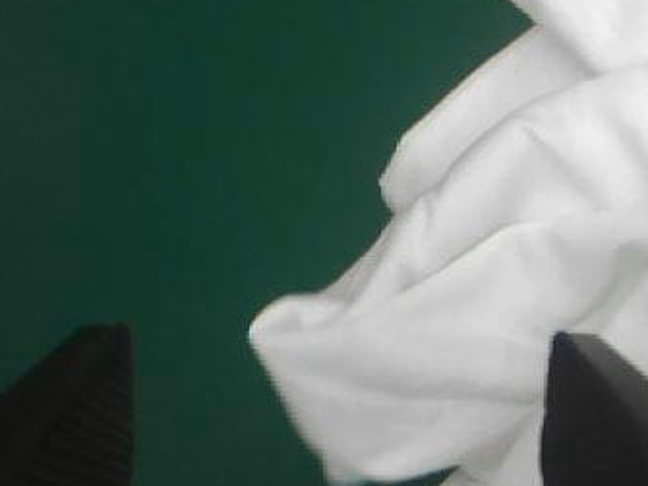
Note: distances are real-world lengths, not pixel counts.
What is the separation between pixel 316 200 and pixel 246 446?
0.262 ft

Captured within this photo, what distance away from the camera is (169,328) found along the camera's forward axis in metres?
0.345

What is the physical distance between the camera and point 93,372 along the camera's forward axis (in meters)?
0.106

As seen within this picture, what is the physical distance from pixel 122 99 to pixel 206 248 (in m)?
0.091

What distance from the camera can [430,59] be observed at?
0.938 ft

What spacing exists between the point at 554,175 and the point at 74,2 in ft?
1.075

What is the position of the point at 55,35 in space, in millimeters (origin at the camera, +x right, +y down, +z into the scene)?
(-126, -97, 440)

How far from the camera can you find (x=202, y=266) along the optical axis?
1.112 ft

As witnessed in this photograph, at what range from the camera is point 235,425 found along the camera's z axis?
0.313 m

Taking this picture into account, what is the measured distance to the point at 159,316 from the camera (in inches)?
13.79

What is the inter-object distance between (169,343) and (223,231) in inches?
1.76

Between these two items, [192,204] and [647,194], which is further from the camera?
[192,204]

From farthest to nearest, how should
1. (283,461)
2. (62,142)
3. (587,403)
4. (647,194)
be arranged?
(62,142) > (283,461) > (647,194) > (587,403)

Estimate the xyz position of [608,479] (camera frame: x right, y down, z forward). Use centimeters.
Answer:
(2.9, 2.4, 10.0)

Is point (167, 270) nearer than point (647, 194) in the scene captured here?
No

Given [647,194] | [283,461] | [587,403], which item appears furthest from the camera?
[283,461]

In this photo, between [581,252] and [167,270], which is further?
[167,270]

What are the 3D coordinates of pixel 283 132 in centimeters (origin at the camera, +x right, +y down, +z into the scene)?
(-1.4, -3.8, 32.3)

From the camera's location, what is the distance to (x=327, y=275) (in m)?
0.297

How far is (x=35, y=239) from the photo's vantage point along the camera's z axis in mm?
418

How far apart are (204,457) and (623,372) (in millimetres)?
231

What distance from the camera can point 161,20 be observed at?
1.263ft
